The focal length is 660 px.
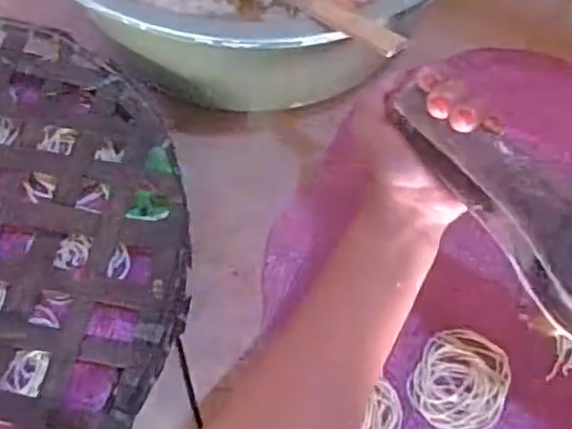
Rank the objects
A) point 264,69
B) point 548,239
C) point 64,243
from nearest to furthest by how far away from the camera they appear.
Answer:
1. point 548,239
2. point 64,243
3. point 264,69

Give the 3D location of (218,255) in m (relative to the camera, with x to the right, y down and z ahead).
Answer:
(-0.057, 0.034, 0.564)

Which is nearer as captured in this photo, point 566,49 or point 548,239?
point 548,239

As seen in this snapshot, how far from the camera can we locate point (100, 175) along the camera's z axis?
510mm

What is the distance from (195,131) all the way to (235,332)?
17.4 centimetres

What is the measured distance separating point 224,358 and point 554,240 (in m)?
0.272

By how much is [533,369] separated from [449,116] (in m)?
0.239

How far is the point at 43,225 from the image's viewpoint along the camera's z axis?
50.8cm

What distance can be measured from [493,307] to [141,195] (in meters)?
0.292

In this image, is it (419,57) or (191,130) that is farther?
(419,57)

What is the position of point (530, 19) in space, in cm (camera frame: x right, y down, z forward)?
(23.7, -18.9, 63.1)

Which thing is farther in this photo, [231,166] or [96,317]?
[231,166]

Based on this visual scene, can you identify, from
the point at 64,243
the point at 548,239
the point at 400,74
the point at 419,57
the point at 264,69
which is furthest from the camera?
the point at 419,57

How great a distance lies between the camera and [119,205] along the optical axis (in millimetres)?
499

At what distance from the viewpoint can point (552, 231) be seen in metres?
0.364

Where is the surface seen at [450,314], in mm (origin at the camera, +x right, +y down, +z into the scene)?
(131, 79, 534)

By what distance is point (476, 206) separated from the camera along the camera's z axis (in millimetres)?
430

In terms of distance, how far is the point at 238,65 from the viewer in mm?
552

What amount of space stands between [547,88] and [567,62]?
0.117 ft

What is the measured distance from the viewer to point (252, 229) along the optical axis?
58.2 centimetres

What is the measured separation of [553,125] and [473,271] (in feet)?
0.599

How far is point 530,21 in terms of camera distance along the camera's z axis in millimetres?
632

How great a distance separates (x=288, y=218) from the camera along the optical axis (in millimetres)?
564
